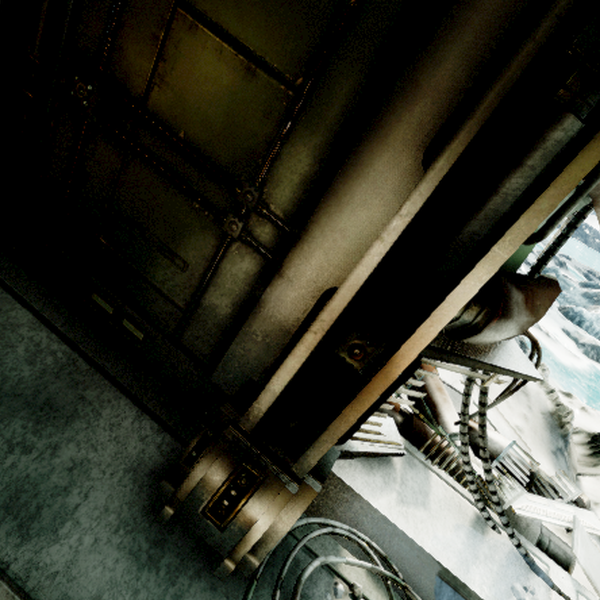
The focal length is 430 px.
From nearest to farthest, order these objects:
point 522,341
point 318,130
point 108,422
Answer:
1. point 318,130
2. point 108,422
3. point 522,341

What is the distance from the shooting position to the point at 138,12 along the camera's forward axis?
1.48 m

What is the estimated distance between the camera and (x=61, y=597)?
4.31ft

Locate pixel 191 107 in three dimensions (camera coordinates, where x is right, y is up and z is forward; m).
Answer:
(-0.37, 0.66, 1.52)

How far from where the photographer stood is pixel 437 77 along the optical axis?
3.75 ft

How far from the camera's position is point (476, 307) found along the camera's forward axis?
1.62 metres

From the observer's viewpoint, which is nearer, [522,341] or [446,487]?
[446,487]

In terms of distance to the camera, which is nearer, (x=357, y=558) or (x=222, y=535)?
(x=222, y=535)

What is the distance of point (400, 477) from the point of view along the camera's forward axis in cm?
236

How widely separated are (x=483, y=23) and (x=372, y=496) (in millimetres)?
2015

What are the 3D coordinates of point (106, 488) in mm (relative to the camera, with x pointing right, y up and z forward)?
(-690, -677, 1596)

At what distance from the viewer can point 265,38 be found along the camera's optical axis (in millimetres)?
1331

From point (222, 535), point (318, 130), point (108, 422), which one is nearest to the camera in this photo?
point (318, 130)

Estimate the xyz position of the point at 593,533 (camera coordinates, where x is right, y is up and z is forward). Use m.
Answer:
(1.96, -1.55, 2.75)

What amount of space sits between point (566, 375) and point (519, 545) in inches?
320

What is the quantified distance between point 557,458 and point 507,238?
168 inches

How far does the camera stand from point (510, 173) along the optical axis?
985 mm

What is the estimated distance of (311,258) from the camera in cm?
148

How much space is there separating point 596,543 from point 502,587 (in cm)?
172

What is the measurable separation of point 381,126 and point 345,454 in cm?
160

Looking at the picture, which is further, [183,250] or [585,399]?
[585,399]

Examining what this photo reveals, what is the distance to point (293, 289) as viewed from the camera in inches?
61.0

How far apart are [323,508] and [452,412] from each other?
5.05ft
